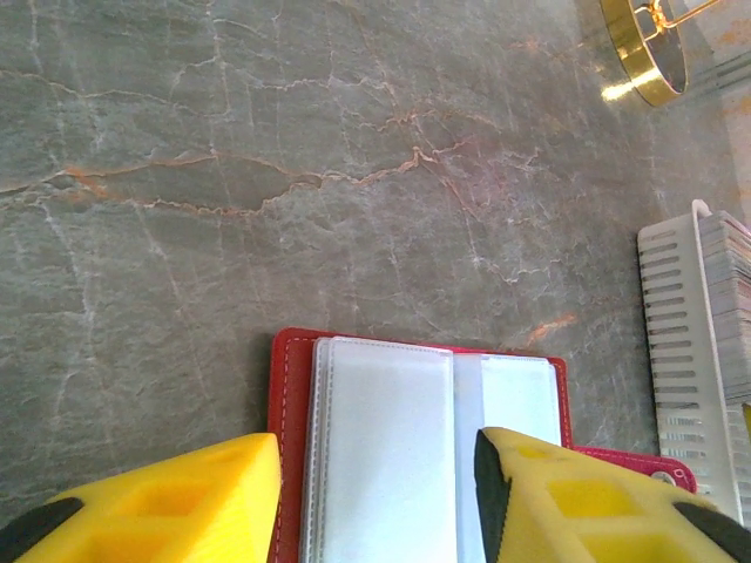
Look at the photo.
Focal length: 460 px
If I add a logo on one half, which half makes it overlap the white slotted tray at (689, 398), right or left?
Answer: Right
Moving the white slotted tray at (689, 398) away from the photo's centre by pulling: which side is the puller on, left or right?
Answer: Right
